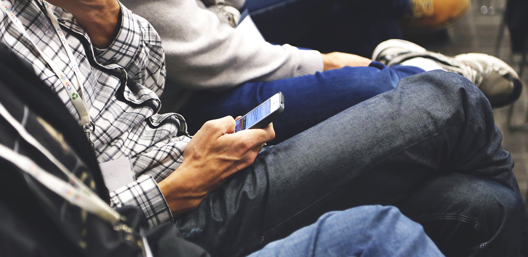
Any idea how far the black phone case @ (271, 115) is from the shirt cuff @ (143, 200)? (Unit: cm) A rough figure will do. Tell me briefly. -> approx 22 cm
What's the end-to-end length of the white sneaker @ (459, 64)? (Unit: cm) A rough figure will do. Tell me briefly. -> My estimate is 32 cm.
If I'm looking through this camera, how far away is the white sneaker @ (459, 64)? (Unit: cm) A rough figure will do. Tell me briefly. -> 104 cm.
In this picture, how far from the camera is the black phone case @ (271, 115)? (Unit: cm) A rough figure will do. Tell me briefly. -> It's 74 cm away.
